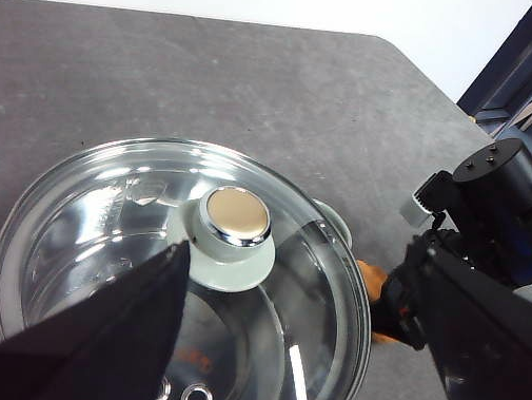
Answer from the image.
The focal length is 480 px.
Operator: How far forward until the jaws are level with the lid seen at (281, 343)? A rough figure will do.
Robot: Approx. 19 centimeters.
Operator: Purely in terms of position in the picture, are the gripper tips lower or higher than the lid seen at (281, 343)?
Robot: In the picture, the gripper tips appear higher than the lid seen at (281, 343).
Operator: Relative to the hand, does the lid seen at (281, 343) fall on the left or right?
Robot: Left.
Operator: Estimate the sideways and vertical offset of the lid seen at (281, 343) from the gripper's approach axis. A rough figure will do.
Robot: Left by 1 centimeter, down by 20 centimeters.
